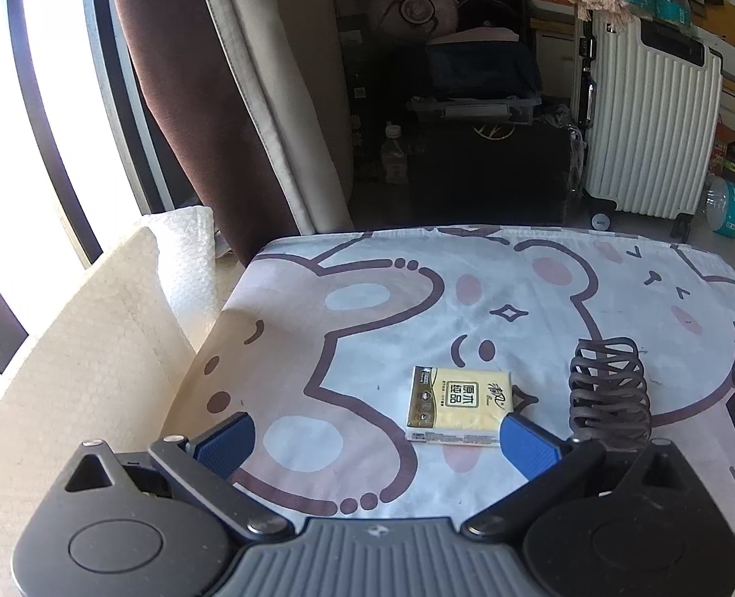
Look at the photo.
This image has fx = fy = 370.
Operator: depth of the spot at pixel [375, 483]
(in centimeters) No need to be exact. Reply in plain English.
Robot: It's roughly 23 centimetres from the lens.
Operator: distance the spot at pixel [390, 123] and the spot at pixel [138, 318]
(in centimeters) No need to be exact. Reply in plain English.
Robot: They're about 65 centimetres apart.
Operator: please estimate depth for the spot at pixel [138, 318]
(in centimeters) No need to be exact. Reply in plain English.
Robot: It's roughly 26 centimetres from the lens.
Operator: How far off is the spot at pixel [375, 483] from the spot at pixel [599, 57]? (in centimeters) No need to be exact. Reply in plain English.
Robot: Somewhere around 87 centimetres.
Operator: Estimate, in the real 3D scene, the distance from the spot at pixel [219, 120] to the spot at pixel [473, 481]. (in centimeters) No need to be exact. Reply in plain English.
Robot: They're about 40 centimetres apart.
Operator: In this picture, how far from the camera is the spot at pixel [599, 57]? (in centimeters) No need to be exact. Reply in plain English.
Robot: The depth is 55 centimetres.
